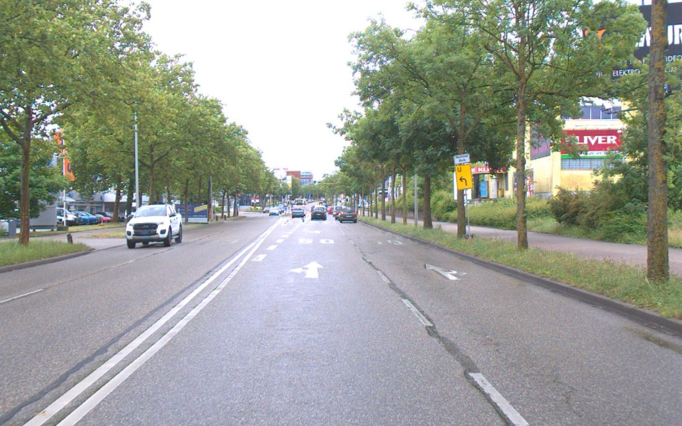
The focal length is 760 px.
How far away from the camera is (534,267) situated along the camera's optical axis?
59.0 ft

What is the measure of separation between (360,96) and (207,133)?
2661 centimetres

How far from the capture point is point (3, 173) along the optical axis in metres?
42.3

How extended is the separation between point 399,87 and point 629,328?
22.0m

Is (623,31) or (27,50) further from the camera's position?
(623,31)

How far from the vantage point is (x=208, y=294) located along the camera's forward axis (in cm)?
1366

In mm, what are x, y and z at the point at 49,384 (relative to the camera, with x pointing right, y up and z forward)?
(-2536, -1424, 6602)

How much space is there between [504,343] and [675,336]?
2.38m

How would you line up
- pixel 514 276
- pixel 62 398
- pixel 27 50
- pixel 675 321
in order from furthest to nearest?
1. pixel 27 50
2. pixel 514 276
3. pixel 675 321
4. pixel 62 398

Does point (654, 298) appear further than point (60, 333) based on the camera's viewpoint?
Yes

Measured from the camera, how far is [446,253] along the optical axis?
2708cm

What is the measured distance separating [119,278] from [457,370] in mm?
12189

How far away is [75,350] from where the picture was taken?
8.24 meters

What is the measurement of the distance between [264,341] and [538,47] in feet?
45.9

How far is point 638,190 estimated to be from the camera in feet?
96.2

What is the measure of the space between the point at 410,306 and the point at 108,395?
6693mm

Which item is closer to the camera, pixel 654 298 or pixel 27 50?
pixel 654 298

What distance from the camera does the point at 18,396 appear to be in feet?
20.4

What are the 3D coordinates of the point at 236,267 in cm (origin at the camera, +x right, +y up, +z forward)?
(-269, -134, 1950)

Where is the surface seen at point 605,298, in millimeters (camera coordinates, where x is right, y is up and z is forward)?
(4445, -1367, 12744)

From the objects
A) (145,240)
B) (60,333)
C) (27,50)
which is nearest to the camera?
(60,333)

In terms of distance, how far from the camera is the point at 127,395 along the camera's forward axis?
6.32 meters

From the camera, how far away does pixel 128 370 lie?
7206 mm
